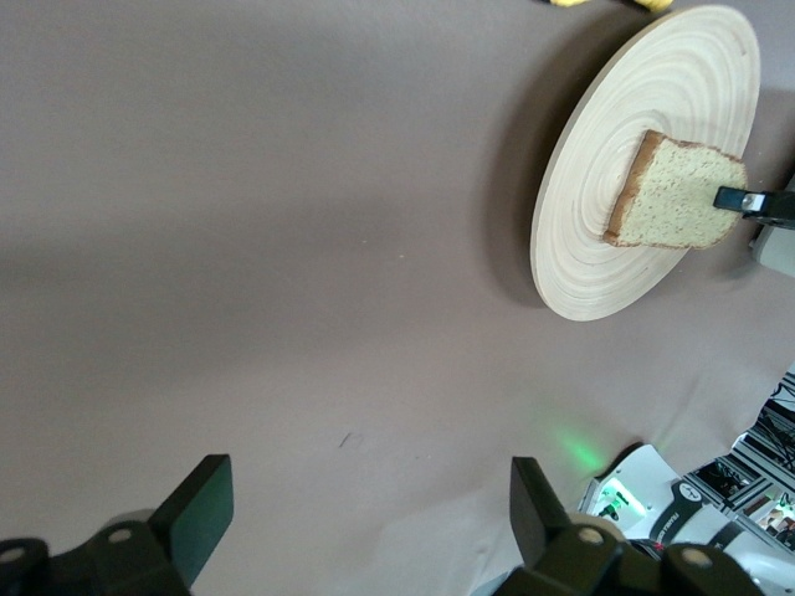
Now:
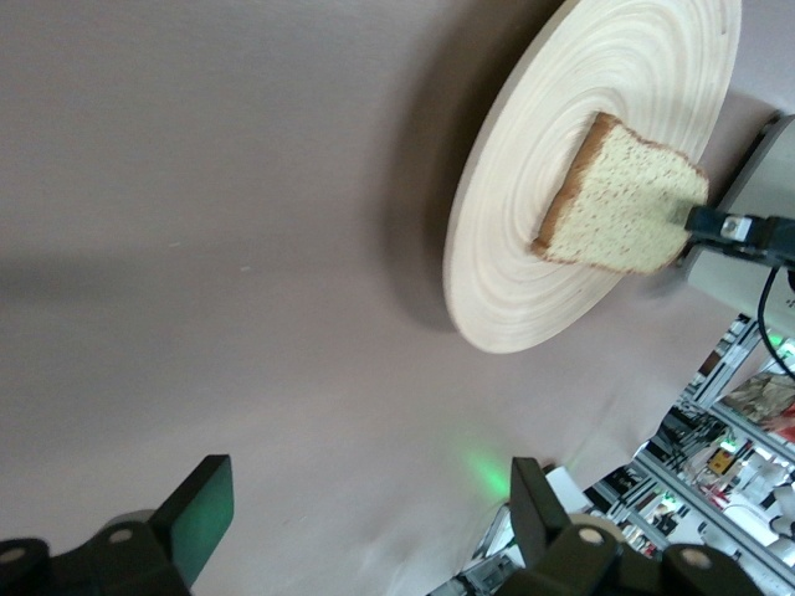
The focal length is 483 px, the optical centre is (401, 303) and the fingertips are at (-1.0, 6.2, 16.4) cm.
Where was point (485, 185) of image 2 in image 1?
[558, 193]
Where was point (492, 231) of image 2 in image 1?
[565, 227]
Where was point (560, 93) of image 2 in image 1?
[612, 121]
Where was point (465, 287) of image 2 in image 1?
[547, 271]
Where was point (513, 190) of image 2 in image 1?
[579, 195]
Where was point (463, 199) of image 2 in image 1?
[543, 204]
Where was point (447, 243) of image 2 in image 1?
[532, 238]
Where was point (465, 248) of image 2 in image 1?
[545, 242]
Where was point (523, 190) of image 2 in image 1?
[587, 194]
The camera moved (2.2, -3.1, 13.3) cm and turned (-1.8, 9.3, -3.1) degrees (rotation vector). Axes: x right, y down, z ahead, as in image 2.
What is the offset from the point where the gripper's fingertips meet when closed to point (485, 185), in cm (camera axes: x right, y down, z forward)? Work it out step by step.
Same point in image 1: (558, 193)
Lens distortion: small
With the camera's turn undone = (558, 193) rotated by (1.8, -9.3, 3.1) degrees = (482, 188)
Parallax in x = 482 − 485 = -3 px, too small to triangulate
Estimated depth ≈ 29.3 cm
Right of the camera = (x − centre x) × depth ÷ focal length = (485 − 401) × 29.3 ÷ 483 = 5.1 cm
Down from the camera = (y − centre y) × depth ÷ focal length = (185 − 303) × 29.3 ÷ 483 = -7.2 cm
Offset = (right, down, depth) − fingertips = (5.1, -7.2, 29.3) − (-1.0, 6.2, 16.4) = (6.1, -13.4, 12.9) cm
Would the fingertips close on that exact spot? no
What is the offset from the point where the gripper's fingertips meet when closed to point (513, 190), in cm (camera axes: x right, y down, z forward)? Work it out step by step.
Same point in image 1: (579, 195)
Lens distortion: small, but the parallax is too slight for a reliable depth
Estimated depth ≈ 33.7 cm
Right of the camera = (x − centre x) × depth ÷ focal length = (513 − 401) × 33.7 ÷ 483 = 7.8 cm
Down from the camera = (y − centre y) × depth ÷ focal length = (190 − 303) × 33.7 ÷ 483 = -7.9 cm
Offset = (right, down, depth) − fingertips = (7.8, -7.9, 33.7) − (-1.0, 6.2, 16.4) = (8.8, -14.1, 17.3) cm
Would the fingertips close on that exact spot? no
